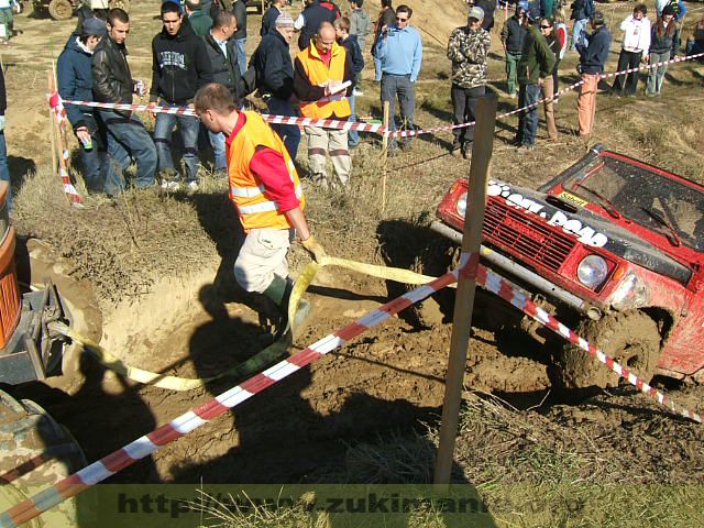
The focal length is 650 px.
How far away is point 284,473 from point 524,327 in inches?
81.3

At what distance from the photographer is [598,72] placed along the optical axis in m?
12.1

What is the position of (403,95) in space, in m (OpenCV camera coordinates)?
(0.77, -2.55, 9.85)

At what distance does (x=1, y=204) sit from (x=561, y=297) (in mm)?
3544

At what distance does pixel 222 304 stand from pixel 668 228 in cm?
386

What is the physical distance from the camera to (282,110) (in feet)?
24.9

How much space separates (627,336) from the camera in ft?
15.0

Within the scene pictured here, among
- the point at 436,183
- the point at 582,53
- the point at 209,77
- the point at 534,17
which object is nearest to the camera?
the point at 209,77

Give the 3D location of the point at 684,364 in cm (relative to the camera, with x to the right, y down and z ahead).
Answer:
(263, 80, 516)

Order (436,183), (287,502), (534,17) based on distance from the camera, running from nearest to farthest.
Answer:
(287,502), (436,183), (534,17)

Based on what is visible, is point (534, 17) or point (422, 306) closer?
point (422, 306)

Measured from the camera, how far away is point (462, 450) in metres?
3.67

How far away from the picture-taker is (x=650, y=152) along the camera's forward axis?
445 inches

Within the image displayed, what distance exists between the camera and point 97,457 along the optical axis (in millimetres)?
4488

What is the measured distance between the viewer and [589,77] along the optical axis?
11117 mm

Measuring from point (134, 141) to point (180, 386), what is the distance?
10.3ft

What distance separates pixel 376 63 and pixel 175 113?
23.7ft

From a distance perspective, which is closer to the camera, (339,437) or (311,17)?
(339,437)

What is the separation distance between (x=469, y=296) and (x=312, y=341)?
289 cm

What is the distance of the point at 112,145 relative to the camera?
22.9 feet

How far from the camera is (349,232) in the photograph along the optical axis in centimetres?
660

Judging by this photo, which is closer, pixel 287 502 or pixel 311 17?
pixel 287 502

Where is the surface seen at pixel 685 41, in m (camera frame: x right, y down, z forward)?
(10.30, -6.87, 20.12)
